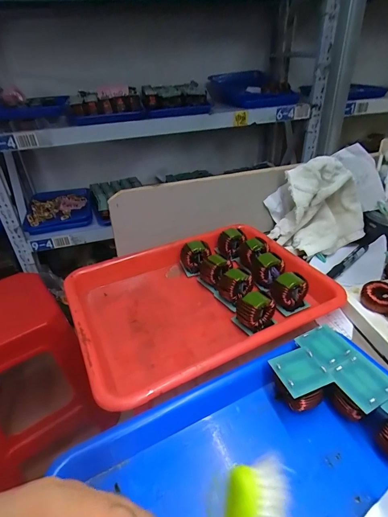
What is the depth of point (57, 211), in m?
1.310
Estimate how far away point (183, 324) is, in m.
0.414
